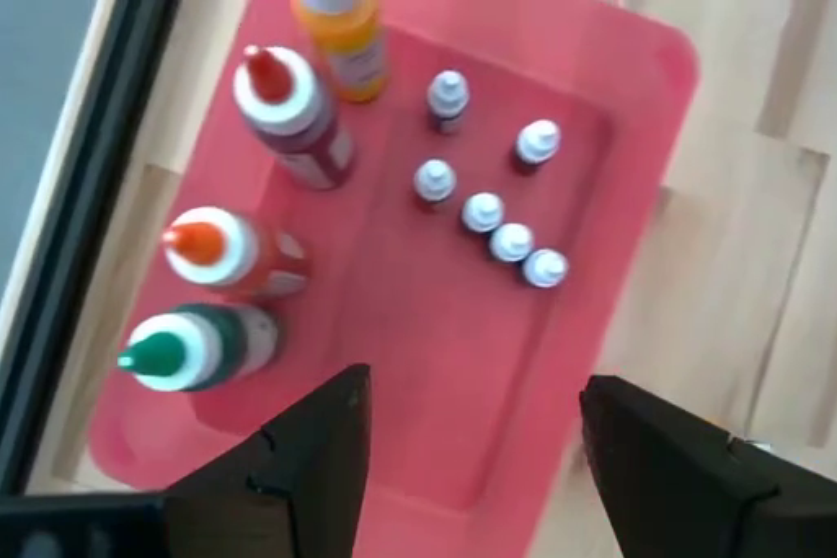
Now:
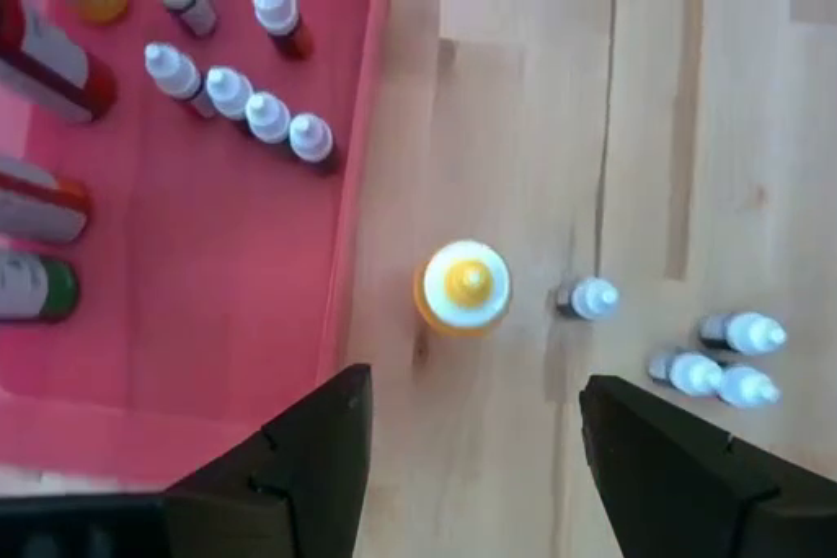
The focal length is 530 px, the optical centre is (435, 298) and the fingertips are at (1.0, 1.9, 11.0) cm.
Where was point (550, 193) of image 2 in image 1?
[722, 345]
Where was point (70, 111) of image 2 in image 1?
[320, 183]
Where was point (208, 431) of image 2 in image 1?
[380, 497]
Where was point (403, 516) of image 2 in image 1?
out of view
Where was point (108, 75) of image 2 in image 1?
[356, 155]
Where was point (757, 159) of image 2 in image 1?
out of view
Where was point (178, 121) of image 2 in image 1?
[404, 205]
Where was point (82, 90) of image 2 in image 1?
[340, 170]
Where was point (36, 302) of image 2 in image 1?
[264, 357]
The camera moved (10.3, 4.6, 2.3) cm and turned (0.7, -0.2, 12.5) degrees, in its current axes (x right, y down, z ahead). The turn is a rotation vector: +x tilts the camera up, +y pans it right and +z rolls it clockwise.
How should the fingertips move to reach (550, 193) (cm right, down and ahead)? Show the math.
In image 1: (722, 345)
Lens distortion: small
With the camera's turn undone = (722, 345) rotated by (-0.7, 0.2, -12.5) degrees = (729, 288)
Shift in x = 729 - 550 = 179 px
Pixels from centre = 729 - 435 = 294 px
Depth = (focal length · move right - pixels from centre · move ahead) / shift = (530 · 10.3 - 294 · 2.3) / 179 = (5459 - 676.2) / 179 = 4782.8 / 179 = 26.7 cm
Right of the camera = (x - centre x) · depth / focal length = (550 - 435) · 26.7 / 530 = 5.8 cm
Down from the camera = (y - centre y) · depth / focal length = (193 - 298) · 26.7 / 530 = -5.3 cm
From the fingertips = (right, down, depth) - fingertips = (5.8, -5.3, 26.7) - (1.0, 1.9, 11.0) = (4.8, -7.2, 15.7) cm
Between the fingers? no
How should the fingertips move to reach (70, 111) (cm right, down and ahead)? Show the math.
In image 1: (320, 183)
Lens distortion: small
With the camera's turn undone = (320, 183) rotated by (-0.7, 0.2, -12.5) degrees = (301, 217)
Shift in x = 301 - 70 = 231 px
Pixels from centre = 301 - 435 = -134 px
Depth = (focal length · move right - pixels from centre · move ahead) / shift = (530 · 10.3 - (-134) · 2.3) / 231 = (5459 - (-308.2)) / 231 = 5767.2 / 231 = 25.0 cm
Right of the camera ≈ -17.4 cm
Down from the camera ≈ -8.9 cm
From the fingertips = (right, down, depth) - fingertips = (-17.4, -8.9, 25.0) - (1.0, 1.9, 11.0) = (-18.4, -10.8, 14.0) cm
Between the fingers? no
